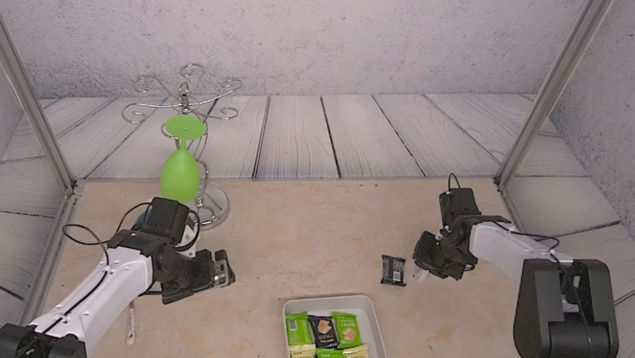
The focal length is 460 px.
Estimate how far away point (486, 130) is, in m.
1.165
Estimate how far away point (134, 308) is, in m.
0.990
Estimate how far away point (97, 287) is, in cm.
54.8
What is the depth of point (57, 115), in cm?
111.6
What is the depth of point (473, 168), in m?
1.251
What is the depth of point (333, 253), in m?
1.097
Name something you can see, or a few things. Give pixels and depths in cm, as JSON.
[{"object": "tall green cookie packet", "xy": [300, 333], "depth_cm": 92.0}, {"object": "left aluminium frame post", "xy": [19, 73], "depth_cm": 100.2}]
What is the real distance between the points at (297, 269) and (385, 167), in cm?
41.0
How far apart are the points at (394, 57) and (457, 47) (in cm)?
13.4
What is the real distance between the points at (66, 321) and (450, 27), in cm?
91.4
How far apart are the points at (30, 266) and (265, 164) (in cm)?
63.1
